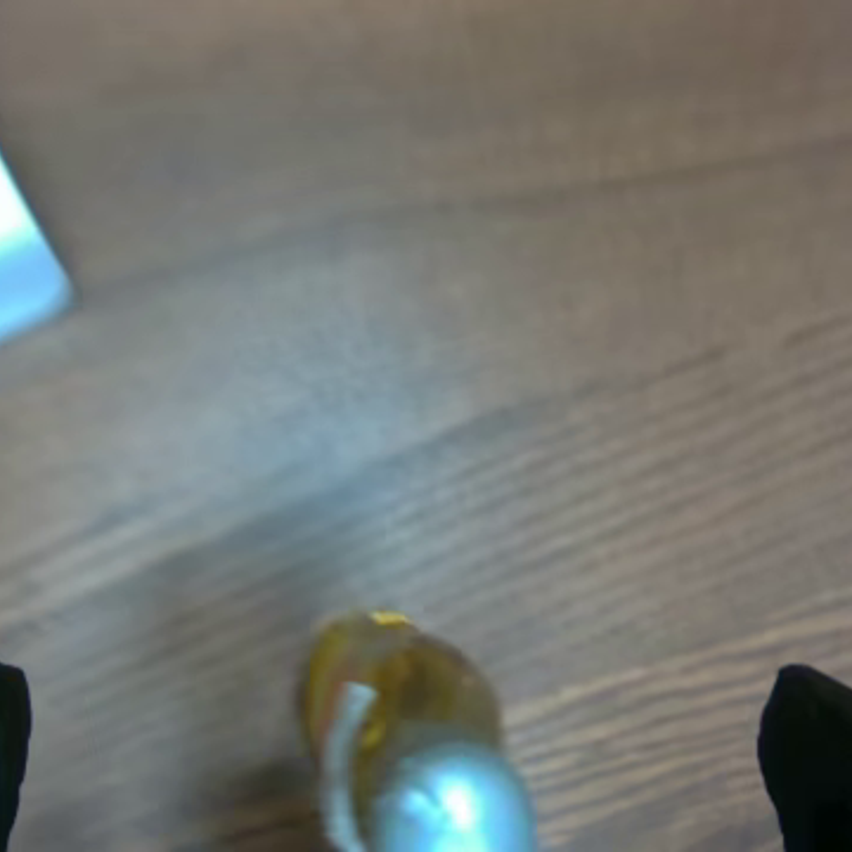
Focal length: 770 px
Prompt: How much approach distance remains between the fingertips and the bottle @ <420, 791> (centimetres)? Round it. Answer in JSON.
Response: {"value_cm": 3}

